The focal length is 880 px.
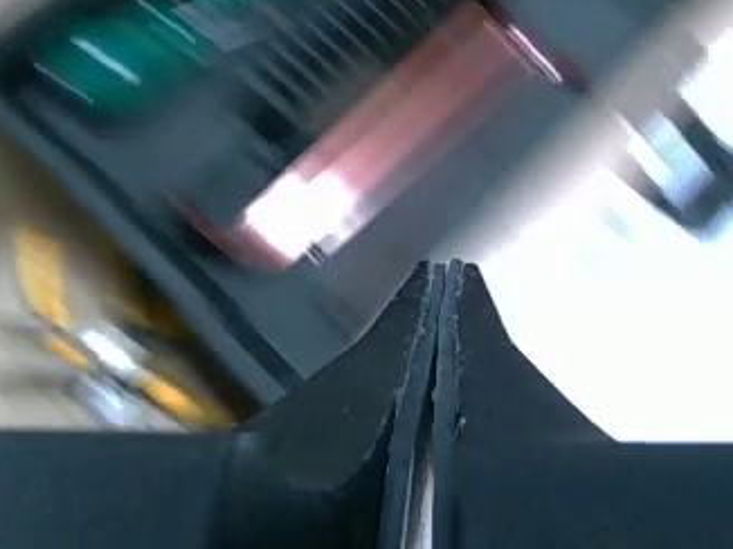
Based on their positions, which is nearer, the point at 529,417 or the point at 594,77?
the point at 529,417

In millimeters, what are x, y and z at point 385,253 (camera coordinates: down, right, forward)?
(-9, 9, 373)

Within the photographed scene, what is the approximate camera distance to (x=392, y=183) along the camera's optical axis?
381 mm

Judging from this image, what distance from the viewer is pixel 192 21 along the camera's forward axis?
15.79 inches

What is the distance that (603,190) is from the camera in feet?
1.108

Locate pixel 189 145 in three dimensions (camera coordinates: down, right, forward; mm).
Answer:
(-56, -75, 389)

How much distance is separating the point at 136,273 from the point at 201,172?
0.132 metres

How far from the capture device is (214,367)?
1.604ft

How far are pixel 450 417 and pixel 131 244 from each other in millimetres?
267

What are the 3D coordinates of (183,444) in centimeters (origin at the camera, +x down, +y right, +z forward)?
(0.6, -0.7, 3.6)

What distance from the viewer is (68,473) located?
3.6cm

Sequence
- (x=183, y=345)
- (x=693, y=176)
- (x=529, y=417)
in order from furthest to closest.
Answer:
(x=183, y=345)
(x=693, y=176)
(x=529, y=417)

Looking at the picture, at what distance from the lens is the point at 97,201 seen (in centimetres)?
33.7

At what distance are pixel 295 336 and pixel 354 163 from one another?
7.8 cm

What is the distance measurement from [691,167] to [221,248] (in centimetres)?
20.5

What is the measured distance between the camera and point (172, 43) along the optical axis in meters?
0.399

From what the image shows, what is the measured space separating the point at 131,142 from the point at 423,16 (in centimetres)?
14.1

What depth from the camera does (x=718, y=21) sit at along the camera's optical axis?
350 mm

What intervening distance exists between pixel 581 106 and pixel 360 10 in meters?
0.115

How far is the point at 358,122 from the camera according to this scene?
15.18 inches

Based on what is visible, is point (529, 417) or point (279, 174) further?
point (279, 174)

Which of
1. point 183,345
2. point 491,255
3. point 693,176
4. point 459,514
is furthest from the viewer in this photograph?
point 183,345

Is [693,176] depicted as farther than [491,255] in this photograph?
Yes
